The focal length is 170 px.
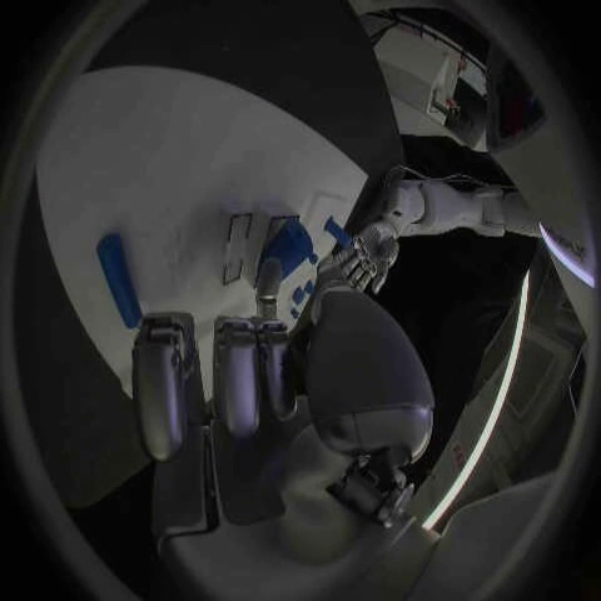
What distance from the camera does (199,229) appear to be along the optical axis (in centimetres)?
10.8

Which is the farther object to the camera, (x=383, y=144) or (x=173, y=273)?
(x=383, y=144)

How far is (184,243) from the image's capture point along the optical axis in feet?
0.342

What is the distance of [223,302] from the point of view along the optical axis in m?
0.176

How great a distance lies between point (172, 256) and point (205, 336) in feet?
0.306

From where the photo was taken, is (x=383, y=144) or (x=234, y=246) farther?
(x=383, y=144)

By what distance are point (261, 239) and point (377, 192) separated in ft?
1.354

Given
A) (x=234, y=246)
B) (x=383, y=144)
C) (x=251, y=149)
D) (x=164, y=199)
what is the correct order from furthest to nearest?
(x=383, y=144), (x=234, y=246), (x=251, y=149), (x=164, y=199)

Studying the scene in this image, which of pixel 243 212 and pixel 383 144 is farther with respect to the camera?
pixel 383 144

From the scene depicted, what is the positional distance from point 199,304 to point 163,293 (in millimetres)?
42

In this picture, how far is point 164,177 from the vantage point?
6.9 centimetres

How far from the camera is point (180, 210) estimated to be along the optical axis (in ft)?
0.292

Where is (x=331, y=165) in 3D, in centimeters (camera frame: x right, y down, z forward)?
(4.2, -13.3, 18.6)

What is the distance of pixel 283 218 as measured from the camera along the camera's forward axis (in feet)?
0.502

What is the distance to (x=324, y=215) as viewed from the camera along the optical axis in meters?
0.249

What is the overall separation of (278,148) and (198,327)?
0.509 ft

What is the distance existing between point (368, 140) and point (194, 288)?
298 millimetres

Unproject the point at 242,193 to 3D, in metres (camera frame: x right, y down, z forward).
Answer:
(-0.043, -0.066, 0.119)

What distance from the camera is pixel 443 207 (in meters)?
0.314

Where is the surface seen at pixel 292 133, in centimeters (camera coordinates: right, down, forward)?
(-0.5, -11.1, 11.8)

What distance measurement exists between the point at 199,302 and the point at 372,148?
330 mm

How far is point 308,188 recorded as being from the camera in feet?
0.590

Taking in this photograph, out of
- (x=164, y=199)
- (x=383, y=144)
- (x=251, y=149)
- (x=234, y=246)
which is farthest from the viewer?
(x=383, y=144)
